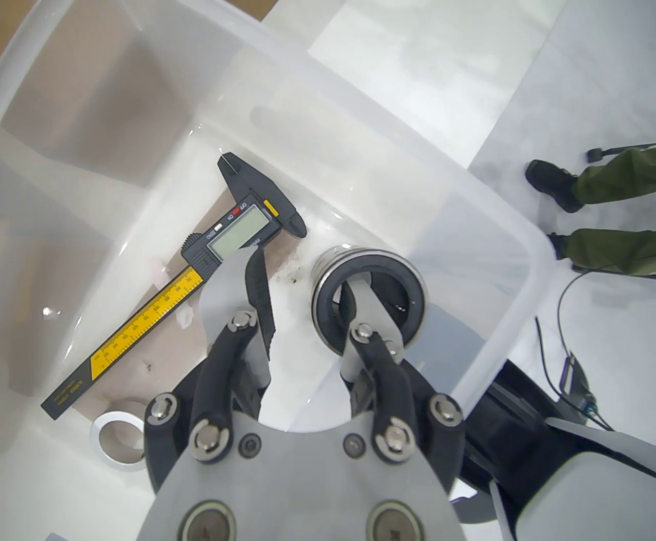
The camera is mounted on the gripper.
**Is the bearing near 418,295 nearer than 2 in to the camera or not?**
No.

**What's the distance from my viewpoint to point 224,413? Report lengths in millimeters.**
The depth is 64 mm.

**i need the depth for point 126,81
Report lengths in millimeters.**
Roughly 103 mm from the viewpoint.

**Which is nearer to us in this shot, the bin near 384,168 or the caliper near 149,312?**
The bin is the nearer one.

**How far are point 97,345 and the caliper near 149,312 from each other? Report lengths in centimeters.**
They're about 5.3 cm apart.

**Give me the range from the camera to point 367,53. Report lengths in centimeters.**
I'd estimate 16.0 cm.

